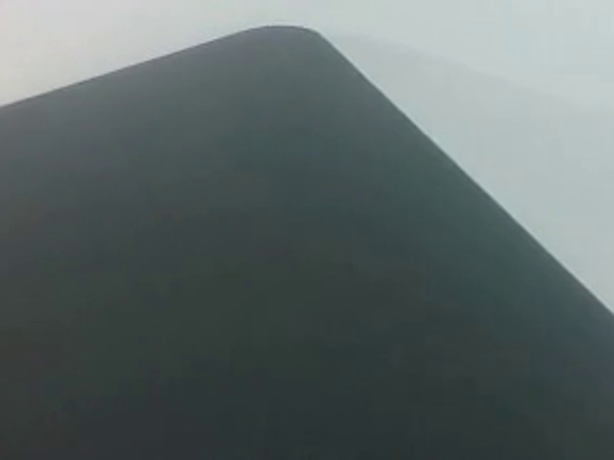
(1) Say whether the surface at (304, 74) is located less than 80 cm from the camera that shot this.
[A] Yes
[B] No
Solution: [A]
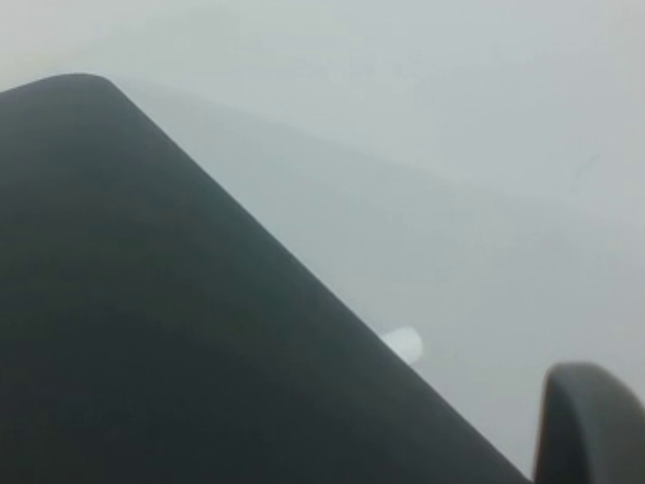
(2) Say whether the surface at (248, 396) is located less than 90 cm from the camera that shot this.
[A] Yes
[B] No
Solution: [A]
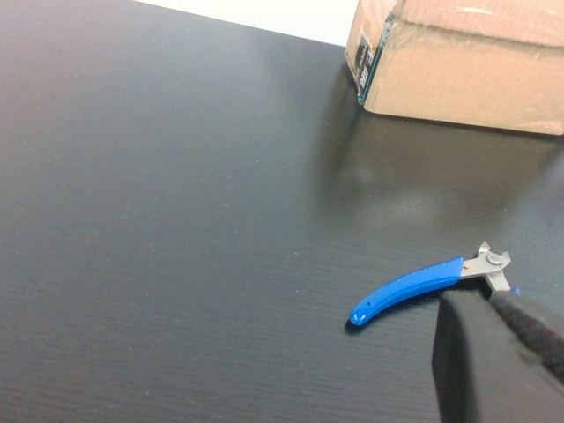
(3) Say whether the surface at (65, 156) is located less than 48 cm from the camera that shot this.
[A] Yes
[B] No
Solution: [A]
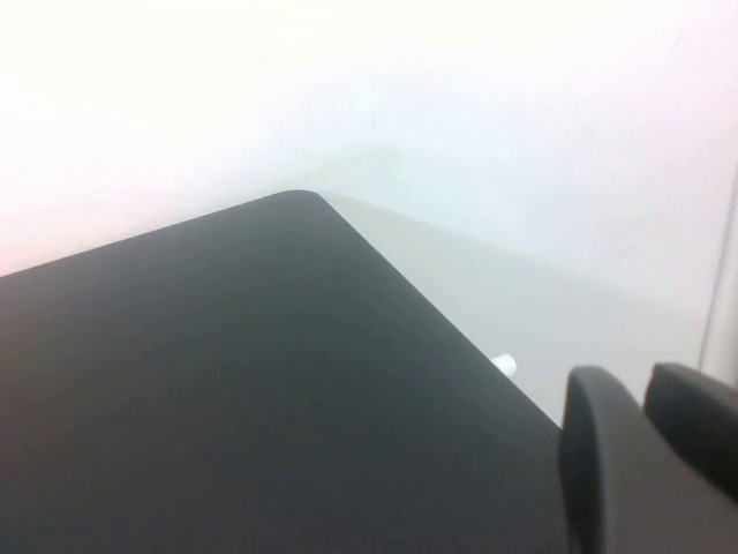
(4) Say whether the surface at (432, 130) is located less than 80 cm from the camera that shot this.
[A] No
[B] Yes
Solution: [B]
